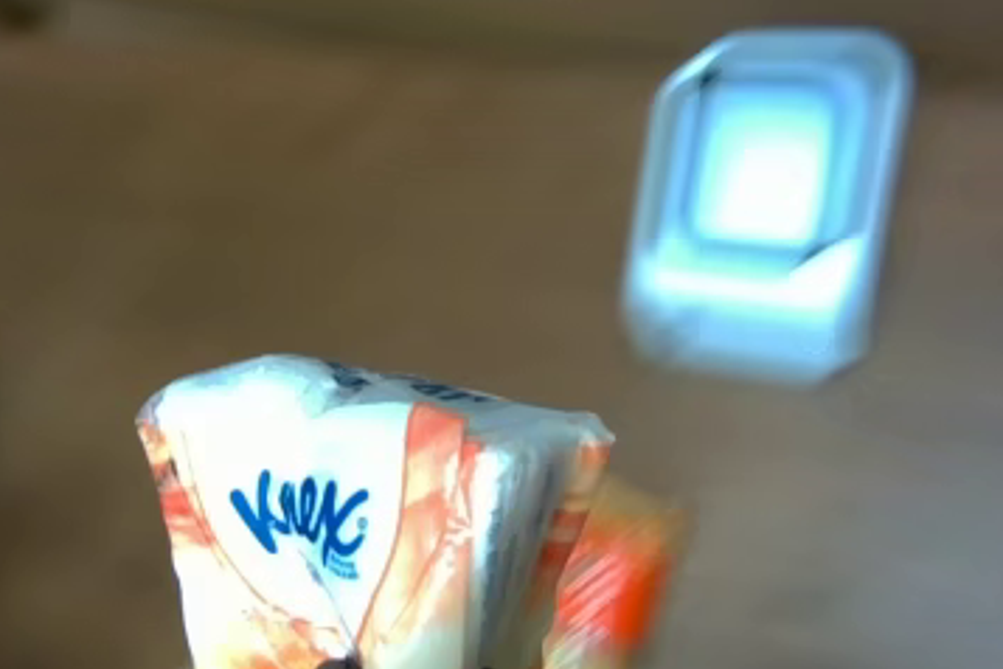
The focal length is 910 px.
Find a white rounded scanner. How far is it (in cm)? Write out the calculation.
Pixel: (782, 108)
Edges: (735, 372), (794, 28)
Size in pixels = sqrt((794 - 735)**2 + (372 - 28)**2) = 349 px
Actual size ~ 15.2 cm
Depth = focal length * actual size / size in pixels = 910 * 15.2 / 349 = 39.6 cm
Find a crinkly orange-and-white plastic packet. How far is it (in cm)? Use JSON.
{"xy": [377, 496], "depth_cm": 8.7}
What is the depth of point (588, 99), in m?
0.513
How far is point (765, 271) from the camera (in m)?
0.373
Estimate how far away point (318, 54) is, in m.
0.622
